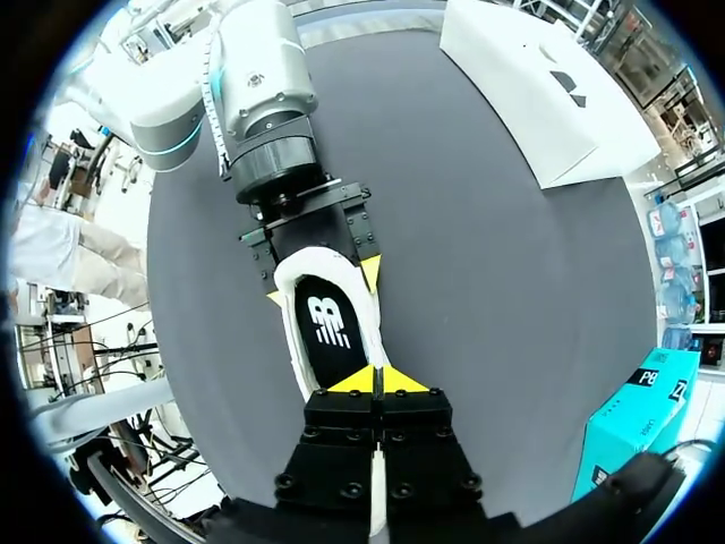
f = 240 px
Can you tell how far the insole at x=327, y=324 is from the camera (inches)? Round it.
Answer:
9 in
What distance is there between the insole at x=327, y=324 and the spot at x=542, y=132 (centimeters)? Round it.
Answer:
36 cm
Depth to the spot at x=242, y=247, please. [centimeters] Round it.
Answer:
28 cm
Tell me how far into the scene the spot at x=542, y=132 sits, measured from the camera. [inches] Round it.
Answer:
8 in
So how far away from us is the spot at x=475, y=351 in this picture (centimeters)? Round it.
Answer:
26 cm
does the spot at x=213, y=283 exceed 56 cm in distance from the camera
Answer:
no
